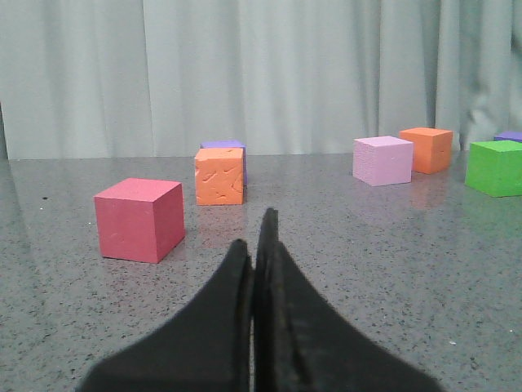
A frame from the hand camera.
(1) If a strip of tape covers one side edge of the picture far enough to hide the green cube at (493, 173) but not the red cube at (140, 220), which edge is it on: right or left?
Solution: Right.
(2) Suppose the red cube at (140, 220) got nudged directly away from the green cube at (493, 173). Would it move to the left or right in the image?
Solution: Left.
